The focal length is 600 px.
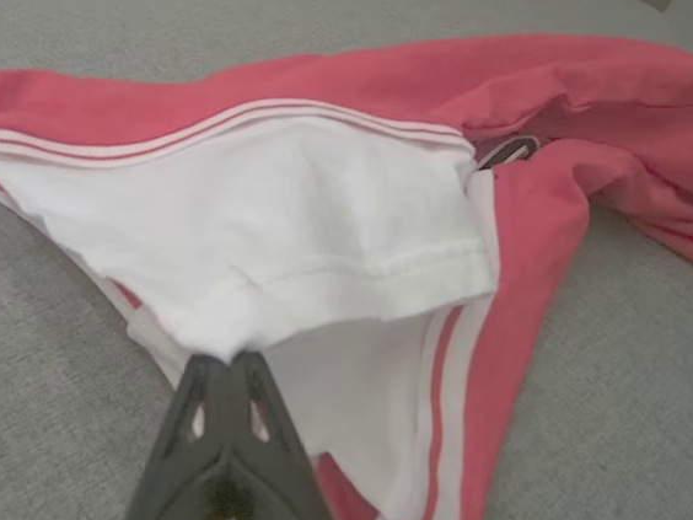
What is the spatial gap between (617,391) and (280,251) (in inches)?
6.27

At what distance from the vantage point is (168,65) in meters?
0.28

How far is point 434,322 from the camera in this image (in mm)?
202

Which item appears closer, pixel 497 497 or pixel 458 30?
pixel 497 497

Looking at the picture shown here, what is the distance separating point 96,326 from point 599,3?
1.788 feet

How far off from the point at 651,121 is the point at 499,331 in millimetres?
125

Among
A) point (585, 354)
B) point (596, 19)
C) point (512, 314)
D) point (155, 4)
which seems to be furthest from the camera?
point (596, 19)

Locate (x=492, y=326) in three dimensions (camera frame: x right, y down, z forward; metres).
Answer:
(0.046, 0.022, 0.207)

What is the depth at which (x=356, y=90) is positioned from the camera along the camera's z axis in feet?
0.74

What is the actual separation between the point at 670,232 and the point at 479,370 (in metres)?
0.15

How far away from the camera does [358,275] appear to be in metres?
0.15

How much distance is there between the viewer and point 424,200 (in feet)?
0.61

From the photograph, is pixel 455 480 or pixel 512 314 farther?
pixel 512 314

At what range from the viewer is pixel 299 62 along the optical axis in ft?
0.76

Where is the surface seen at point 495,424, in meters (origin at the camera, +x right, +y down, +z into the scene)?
(0.044, 0.050, 0.190)

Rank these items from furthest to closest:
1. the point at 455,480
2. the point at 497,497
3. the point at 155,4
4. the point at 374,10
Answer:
1. the point at 374,10
2. the point at 155,4
3. the point at 497,497
4. the point at 455,480

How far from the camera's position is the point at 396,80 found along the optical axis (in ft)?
0.77

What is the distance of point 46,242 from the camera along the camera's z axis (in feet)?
0.59

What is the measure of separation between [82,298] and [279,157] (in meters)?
0.07

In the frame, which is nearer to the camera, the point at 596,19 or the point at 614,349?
the point at 614,349

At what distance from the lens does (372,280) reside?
0.16m

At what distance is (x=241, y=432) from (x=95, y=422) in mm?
88

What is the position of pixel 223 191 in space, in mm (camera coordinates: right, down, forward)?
(-30, -17, 147)
